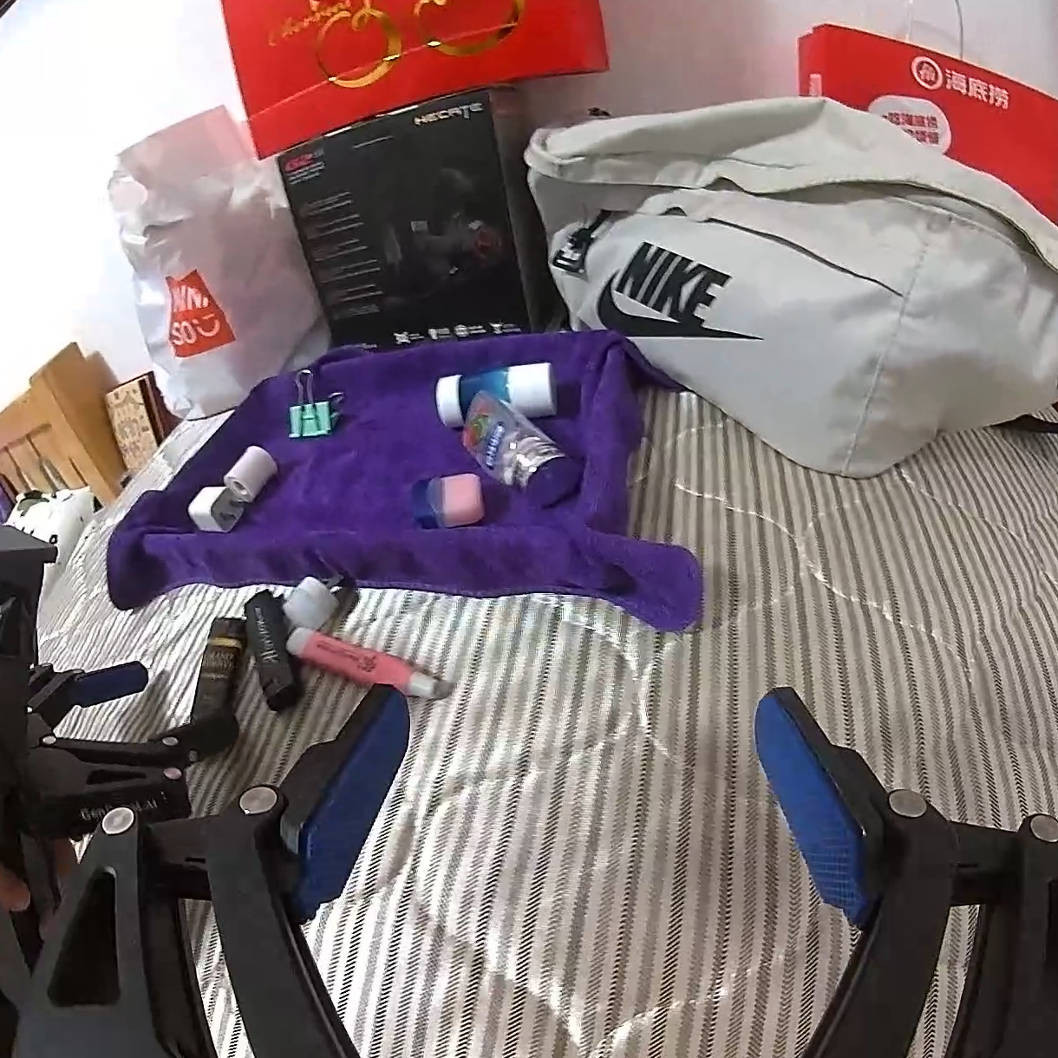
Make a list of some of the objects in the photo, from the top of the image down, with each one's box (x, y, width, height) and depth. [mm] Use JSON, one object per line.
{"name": "black box", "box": [278, 88, 281, 260], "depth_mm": 367}
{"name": "white plastic bag", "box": [109, 108, 220, 309], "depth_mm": 355}
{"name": "purple towel", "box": [108, 332, 594, 298], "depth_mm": 316}
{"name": "white and blue bottle", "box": [435, 362, 121, 66], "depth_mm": 323}
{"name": "green binder clip", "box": [289, 369, 55, 70], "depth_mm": 375}
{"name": "clear plastic bottle", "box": [462, 391, 121, 115], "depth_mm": 281}
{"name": "pink and blue eraser", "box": [412, 473, 72, 56], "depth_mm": 273}
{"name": "pink lip gloss tube", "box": [287, 627, 154, 71], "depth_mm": 222}

